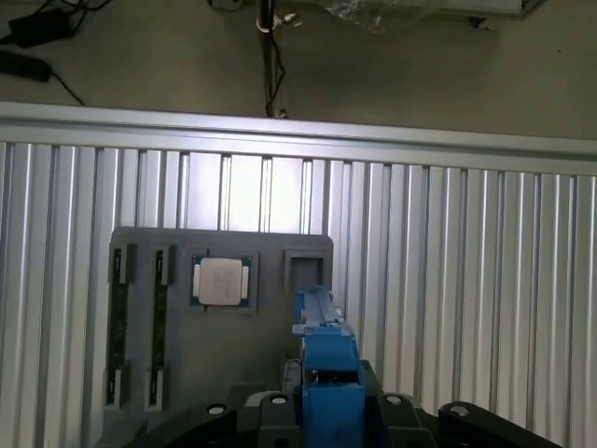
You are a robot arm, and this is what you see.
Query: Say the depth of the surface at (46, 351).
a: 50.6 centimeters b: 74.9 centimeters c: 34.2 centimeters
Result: c
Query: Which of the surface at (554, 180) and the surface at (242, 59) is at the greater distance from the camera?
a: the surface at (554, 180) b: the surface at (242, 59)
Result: b
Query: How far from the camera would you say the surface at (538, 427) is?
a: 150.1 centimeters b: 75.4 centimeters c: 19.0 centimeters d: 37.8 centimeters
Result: d
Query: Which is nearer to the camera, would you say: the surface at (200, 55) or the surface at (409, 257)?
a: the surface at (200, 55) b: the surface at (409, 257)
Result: b
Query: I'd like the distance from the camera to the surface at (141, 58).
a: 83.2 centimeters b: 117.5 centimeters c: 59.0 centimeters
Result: b
